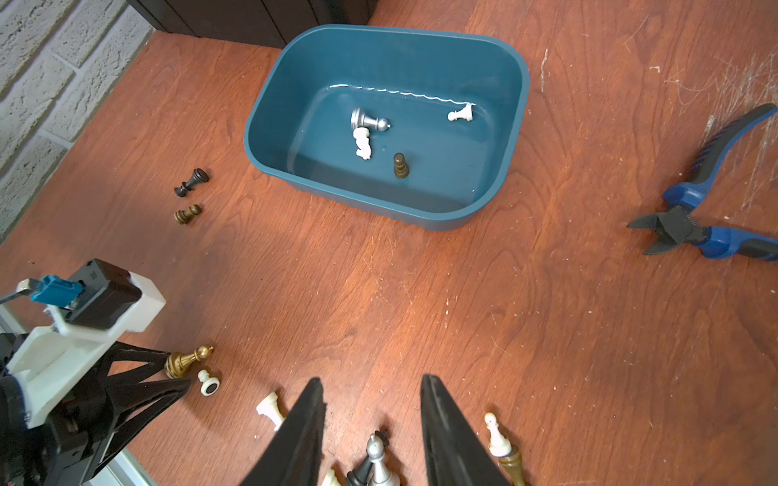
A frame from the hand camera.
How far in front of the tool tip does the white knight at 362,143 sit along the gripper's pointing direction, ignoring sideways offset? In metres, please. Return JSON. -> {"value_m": 0.247}
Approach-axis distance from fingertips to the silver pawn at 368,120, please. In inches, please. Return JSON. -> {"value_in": 10.3}
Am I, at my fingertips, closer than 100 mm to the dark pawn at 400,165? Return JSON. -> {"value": false}
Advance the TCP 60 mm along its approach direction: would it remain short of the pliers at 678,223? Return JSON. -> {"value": true}
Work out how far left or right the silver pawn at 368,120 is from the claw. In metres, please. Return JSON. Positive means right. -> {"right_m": -0.013}
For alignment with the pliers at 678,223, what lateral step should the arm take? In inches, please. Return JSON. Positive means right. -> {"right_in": 8.9}
